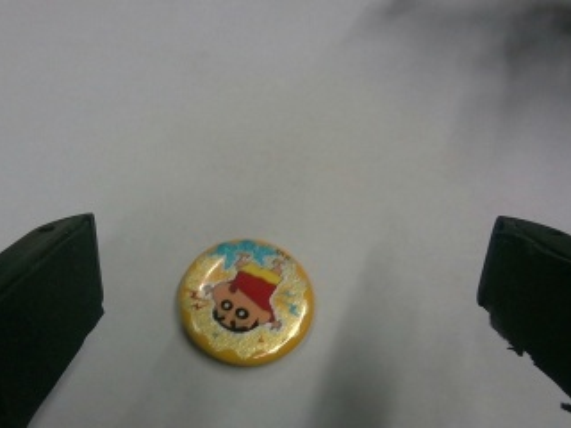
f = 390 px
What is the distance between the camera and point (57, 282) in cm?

7.0 cm

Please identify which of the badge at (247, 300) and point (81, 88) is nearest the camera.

The badge at (247, 300)

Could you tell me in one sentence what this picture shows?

A shiny round yellow badge with an upside-down cartoon character in red and yellow clothes lies on a plain surface, with a dark gripper finger at each side.

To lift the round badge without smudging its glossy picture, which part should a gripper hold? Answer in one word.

Edge

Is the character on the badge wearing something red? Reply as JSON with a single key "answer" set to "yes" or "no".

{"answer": "yes"}

